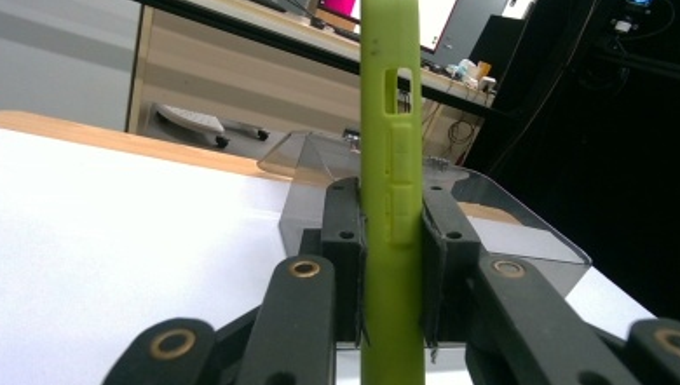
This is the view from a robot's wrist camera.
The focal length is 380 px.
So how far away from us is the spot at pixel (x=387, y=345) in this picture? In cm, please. Its depth is about 9.0 cm.
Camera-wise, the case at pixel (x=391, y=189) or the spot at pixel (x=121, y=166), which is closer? That's the case at pixel (x=391, y=189).
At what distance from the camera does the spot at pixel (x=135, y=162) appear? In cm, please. That's 38.6 cm.
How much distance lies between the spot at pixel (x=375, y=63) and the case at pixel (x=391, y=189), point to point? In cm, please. Approximately 3.0 cm.
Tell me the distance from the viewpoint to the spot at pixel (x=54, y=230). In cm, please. Its depth is about 27.2 cm.
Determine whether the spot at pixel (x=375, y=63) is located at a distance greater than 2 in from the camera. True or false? true
